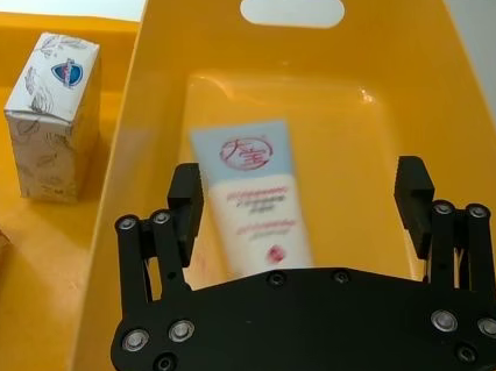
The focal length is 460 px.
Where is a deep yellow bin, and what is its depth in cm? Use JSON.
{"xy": [377, 87], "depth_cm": 42.3}
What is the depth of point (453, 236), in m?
0.142
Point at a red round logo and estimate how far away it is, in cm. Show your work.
Location: (248, 152)
Opposite edges: (220, 154), (271, 154)
Size in pixels = 271 - 220 = 51 px
Real size ≈ 3.8 cm
Depth = focal length × real size / size in pixels = 460 × 3.8 / 51 = 34.3 cm
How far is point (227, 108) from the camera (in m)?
0.397
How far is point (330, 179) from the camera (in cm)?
37.1
